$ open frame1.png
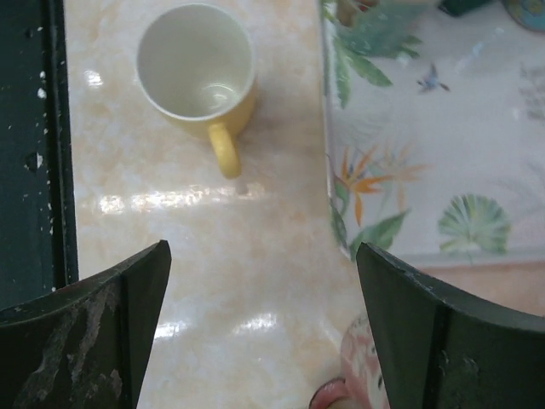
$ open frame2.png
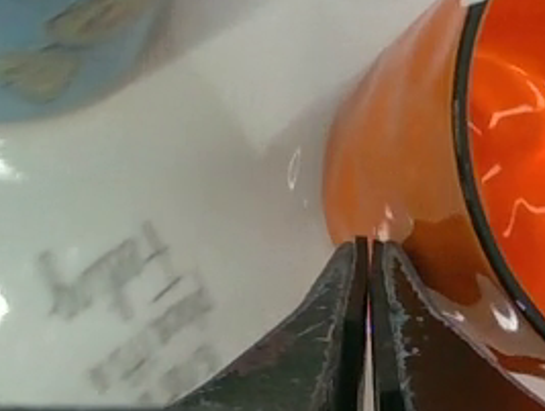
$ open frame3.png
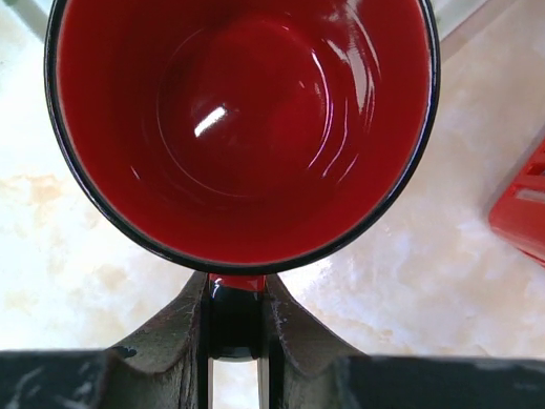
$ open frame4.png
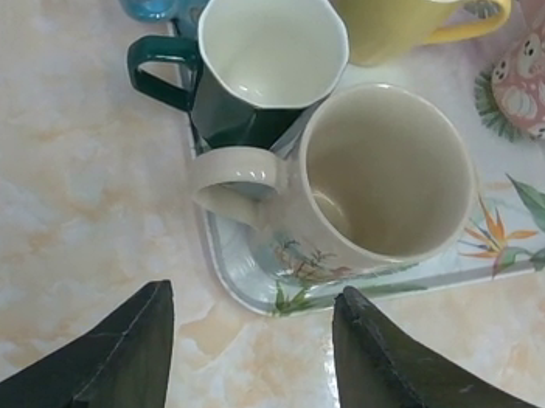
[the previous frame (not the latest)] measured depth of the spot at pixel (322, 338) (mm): 81
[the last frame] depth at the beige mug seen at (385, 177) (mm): 365
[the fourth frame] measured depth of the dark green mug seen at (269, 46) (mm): 357
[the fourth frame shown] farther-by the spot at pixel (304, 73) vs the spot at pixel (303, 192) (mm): 64
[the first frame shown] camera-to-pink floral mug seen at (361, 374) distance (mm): 248
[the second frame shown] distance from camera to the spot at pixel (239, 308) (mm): 192
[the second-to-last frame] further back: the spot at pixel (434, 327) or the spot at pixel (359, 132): spot at pixel (434, 327)
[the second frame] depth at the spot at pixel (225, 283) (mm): 192
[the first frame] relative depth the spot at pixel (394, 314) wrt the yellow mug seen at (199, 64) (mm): -172
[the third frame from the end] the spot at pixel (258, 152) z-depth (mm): 196
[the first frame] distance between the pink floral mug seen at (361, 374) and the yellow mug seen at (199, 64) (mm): 279
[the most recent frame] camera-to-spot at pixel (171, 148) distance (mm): 420
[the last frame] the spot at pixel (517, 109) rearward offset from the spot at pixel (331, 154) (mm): 106
